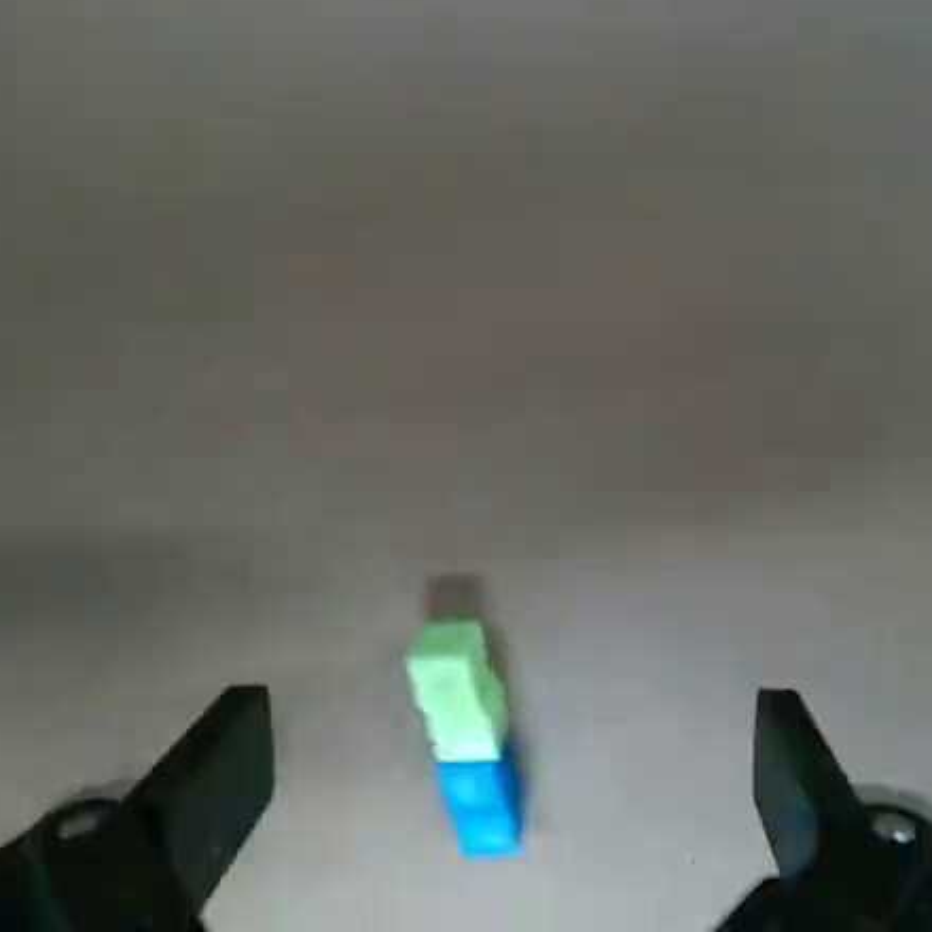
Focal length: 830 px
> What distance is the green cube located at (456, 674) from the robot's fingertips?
0.104 m, roughly.
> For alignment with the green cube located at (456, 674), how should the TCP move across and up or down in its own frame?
Move 0.026 m left and 0.036 m down.
